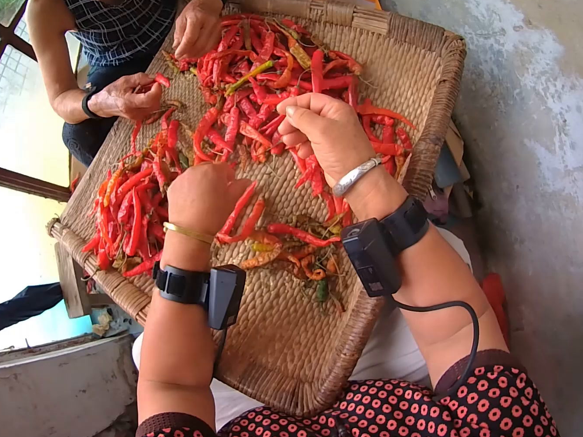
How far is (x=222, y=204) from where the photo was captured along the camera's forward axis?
290mm

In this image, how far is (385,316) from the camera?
1.099 ft

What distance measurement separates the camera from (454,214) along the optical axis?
2.170 ft

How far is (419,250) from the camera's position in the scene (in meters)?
0.222

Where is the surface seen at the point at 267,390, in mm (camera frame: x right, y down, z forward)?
(-25, 205, 270)

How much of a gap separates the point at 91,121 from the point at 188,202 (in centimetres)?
40.0

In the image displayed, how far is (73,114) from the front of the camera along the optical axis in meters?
0.372

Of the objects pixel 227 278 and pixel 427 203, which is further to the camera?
pixel 427 203

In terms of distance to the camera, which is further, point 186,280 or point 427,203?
point 427,203

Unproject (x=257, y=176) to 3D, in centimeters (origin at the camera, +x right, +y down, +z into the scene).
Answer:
(-5.3, -6.5, 41.1)

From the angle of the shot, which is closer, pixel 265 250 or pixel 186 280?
pixel 186 280

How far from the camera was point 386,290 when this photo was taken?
219 millimetres

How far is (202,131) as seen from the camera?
405 mm

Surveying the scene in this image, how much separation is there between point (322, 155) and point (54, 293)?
3.210 ft

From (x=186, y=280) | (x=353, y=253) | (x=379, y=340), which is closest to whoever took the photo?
(x=353, y=253)

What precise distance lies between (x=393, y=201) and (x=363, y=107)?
0.234 metres

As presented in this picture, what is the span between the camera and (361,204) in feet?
0.776

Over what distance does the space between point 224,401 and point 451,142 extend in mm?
730

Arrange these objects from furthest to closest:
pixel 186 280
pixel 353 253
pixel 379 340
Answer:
1. pixel 379 340
2. pixel 186 280
3. pixel 353 253

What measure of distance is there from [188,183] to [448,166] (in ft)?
1.822

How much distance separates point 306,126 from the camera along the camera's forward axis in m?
0.232

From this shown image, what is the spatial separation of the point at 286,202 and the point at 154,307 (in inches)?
9.43

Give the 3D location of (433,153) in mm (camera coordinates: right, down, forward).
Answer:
(169, -74, 279)
